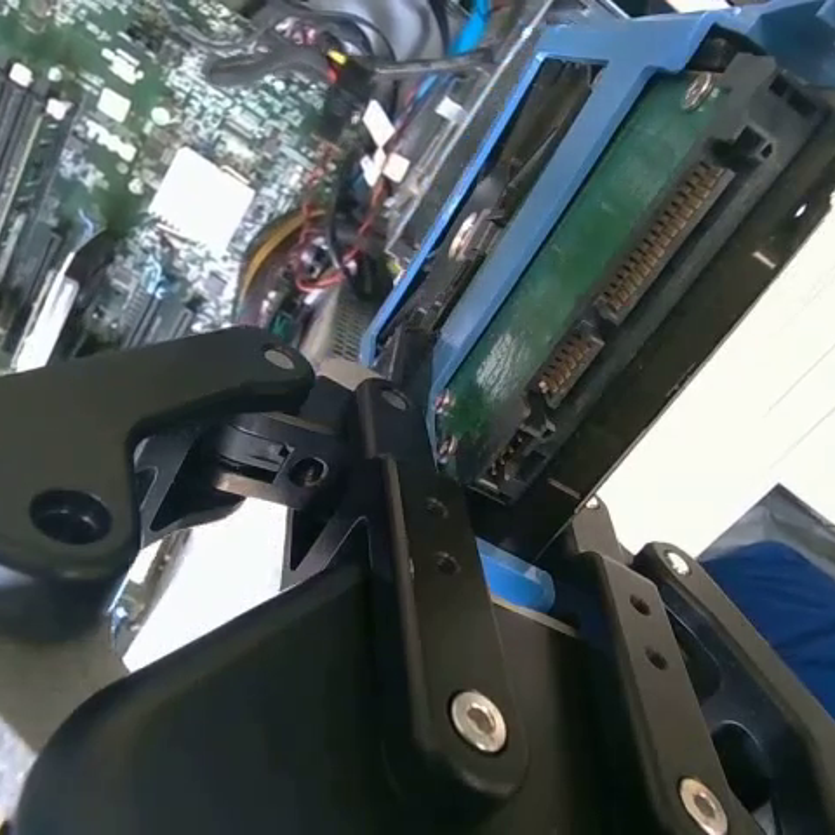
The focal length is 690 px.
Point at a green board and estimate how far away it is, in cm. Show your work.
Pixel: (646, 157)
Edge pixels: (456, 445), (683, 105)
Size in pixels = √((683 − 456)² + (445 − 105)²) = 409 px
Real size ≈ 6.1 cm
Depth = focal length × real size / size in pixels = 690 × 6.1 / 409 = 10.3 cm
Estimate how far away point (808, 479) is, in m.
0.64
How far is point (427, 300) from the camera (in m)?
0.15
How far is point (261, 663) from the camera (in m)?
0.07
